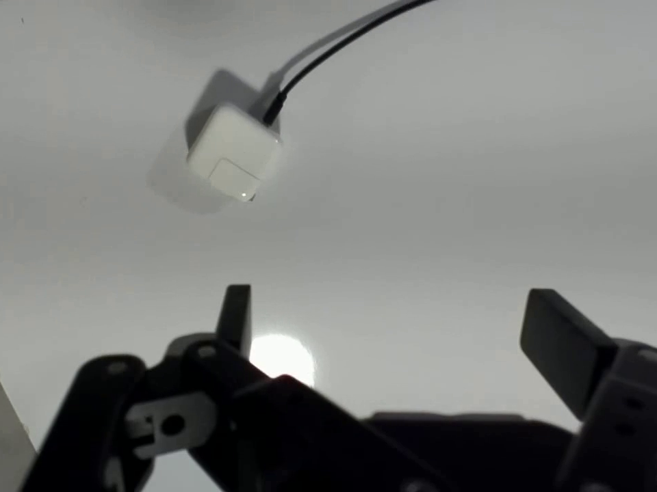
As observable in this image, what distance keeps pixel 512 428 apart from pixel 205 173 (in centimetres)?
23.7

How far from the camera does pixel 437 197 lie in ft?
1.141

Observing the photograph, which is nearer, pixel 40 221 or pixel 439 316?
pixel 40 221

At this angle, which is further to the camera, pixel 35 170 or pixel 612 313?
pixel 612 313

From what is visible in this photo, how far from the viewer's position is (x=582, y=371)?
0.134 meters

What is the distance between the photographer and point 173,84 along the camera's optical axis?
300mm

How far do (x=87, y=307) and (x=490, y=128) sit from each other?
0.975 ft

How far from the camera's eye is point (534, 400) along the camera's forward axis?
1.348 feet

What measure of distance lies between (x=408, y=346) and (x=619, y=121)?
21.2cm

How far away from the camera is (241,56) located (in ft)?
0.990

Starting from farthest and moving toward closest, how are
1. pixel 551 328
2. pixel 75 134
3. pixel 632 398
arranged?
pixel 75 134, pixel 551 328, pixel 632 398

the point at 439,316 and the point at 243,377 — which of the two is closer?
the point at 243,377

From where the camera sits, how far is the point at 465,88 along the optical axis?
32.8cm

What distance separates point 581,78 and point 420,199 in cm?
12.9

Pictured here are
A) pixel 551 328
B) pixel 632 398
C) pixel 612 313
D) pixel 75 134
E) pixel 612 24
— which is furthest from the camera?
pixel 612 313

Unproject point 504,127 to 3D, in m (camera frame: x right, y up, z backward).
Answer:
(0.116, 0.079, -0.340)

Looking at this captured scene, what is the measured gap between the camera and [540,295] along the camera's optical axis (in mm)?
155

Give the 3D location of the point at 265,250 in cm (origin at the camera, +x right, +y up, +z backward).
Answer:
(-4.3, -0.3, -34.1)

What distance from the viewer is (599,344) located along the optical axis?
130 mm

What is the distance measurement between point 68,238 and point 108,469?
0.914 feet

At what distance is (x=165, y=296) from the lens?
341mm

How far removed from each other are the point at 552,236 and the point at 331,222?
0.161 meters

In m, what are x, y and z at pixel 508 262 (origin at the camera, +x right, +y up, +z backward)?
(0.129, -0.012, -0.371)
